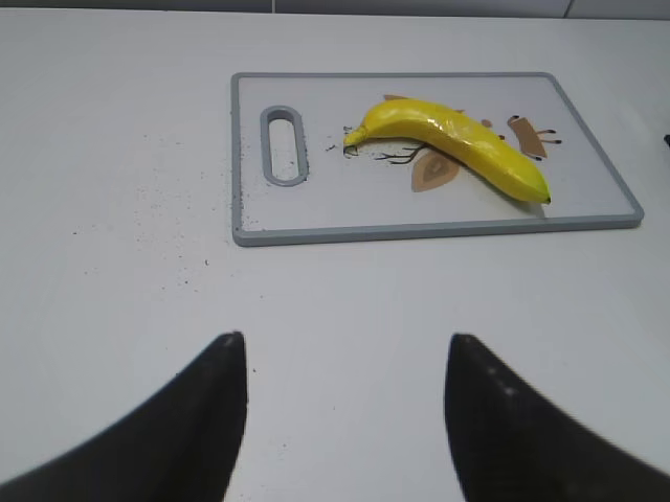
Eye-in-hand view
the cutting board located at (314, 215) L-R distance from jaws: left 1.0 in
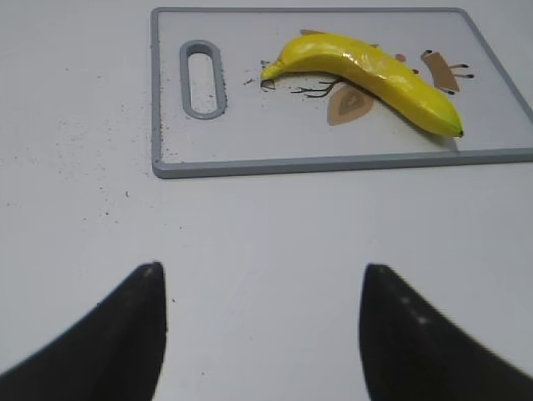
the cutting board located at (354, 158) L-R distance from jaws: right 3.2 in
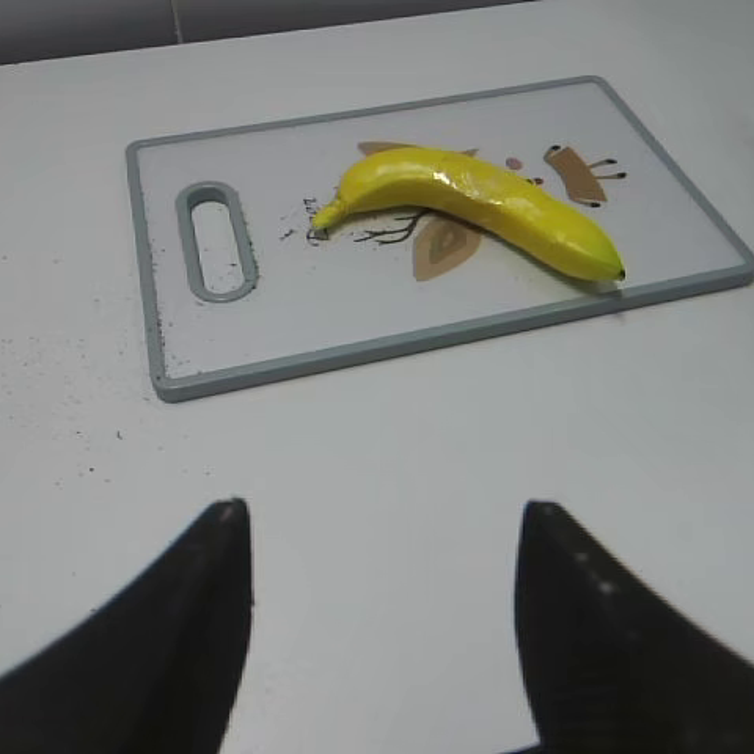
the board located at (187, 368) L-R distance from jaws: left 4.1 in
